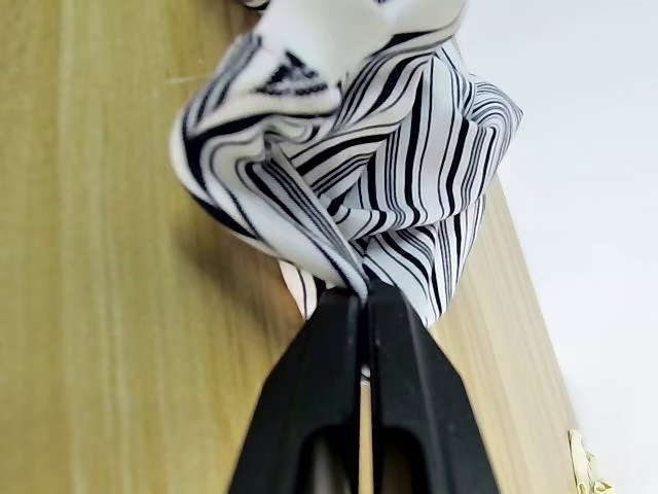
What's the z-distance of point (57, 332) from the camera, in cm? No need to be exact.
8
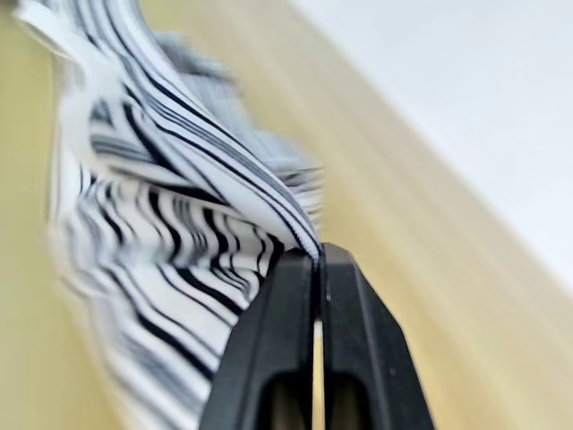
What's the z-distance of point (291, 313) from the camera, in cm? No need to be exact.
6
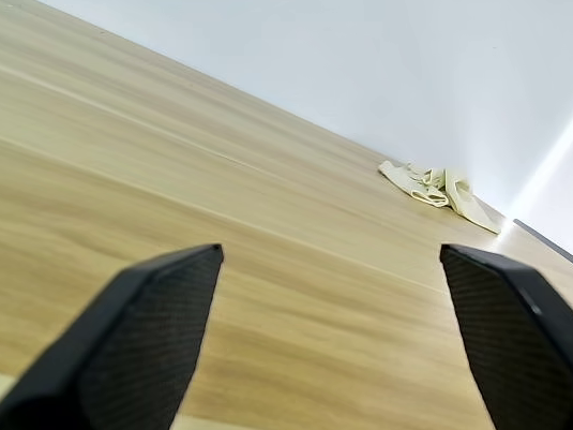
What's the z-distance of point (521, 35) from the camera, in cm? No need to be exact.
61
